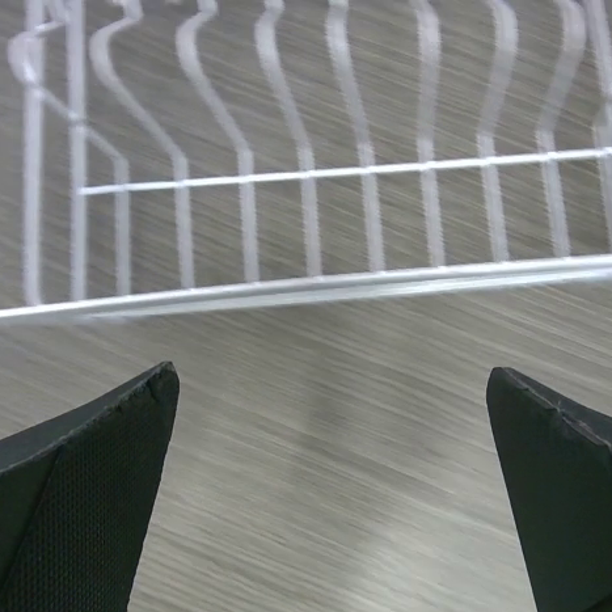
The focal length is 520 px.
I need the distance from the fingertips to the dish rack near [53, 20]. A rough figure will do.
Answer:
around 11 in
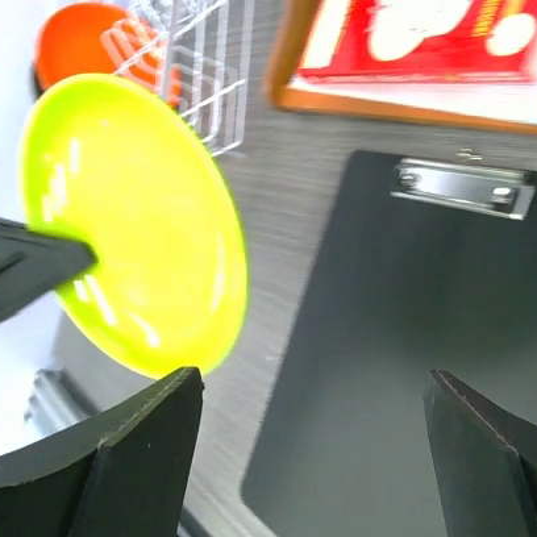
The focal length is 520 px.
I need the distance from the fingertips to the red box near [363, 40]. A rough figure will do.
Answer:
around 12 in
